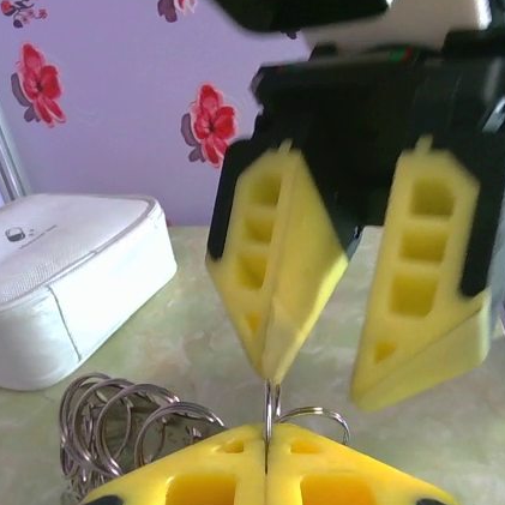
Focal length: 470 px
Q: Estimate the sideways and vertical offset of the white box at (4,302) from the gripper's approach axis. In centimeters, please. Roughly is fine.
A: left: 22 centimeters and down: 14 centimeters
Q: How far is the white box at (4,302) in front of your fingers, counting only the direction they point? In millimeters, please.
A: 254 millimeters
